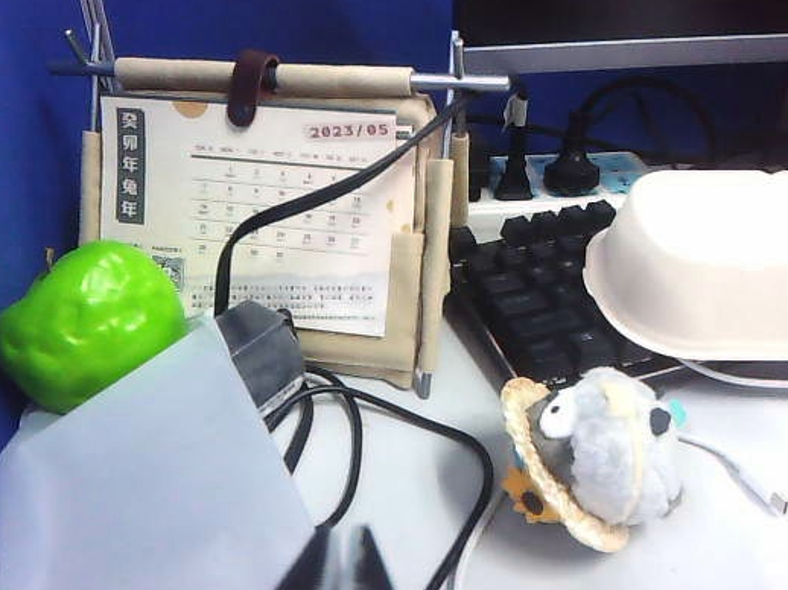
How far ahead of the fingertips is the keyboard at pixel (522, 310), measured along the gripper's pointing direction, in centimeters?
23.6
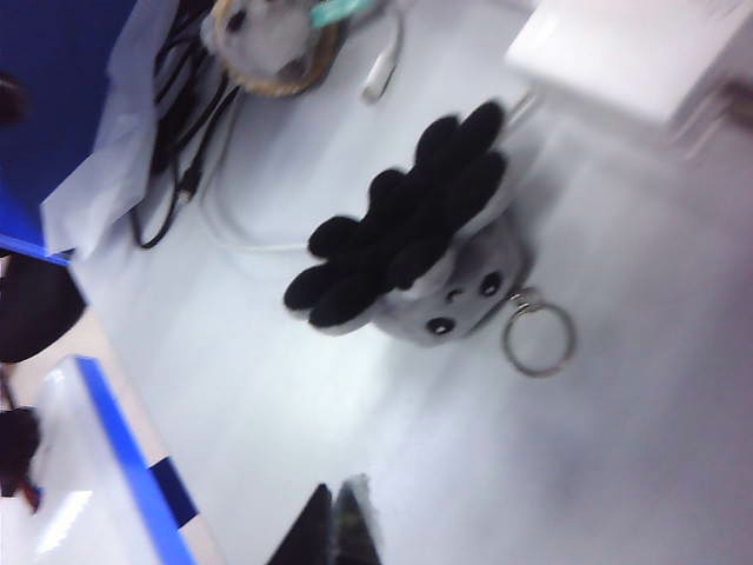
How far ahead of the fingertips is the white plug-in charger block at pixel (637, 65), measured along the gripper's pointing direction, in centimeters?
10.2
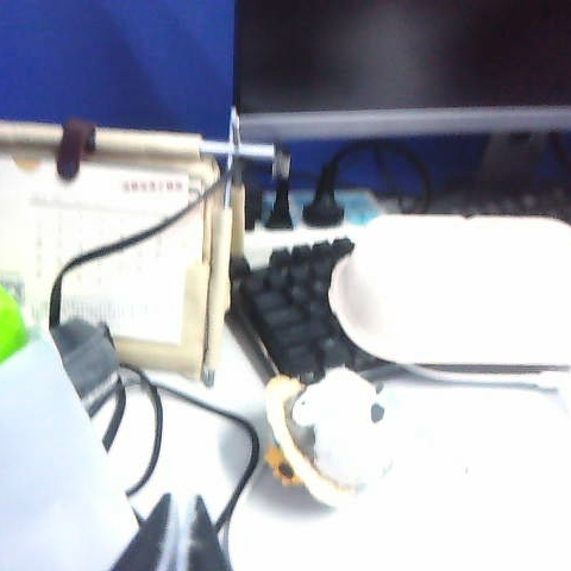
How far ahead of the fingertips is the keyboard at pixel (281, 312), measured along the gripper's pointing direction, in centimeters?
26.3
